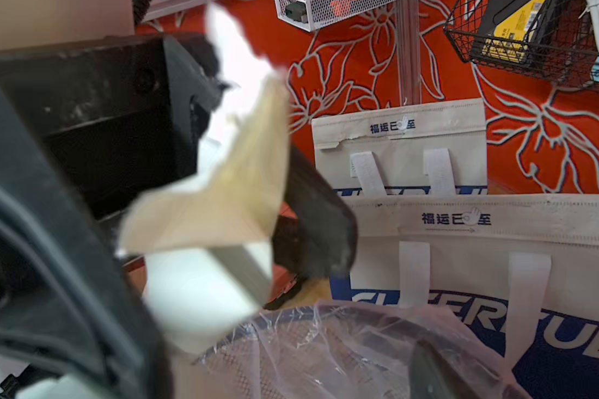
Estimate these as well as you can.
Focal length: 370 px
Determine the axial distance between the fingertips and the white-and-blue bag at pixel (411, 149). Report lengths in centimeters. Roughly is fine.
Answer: about 33 cm
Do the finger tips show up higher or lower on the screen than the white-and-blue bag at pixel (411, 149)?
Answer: lower
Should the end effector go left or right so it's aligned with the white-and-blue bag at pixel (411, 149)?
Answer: right
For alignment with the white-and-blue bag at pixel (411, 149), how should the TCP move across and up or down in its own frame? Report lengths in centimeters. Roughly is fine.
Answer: 15 cm right / 10 cm down
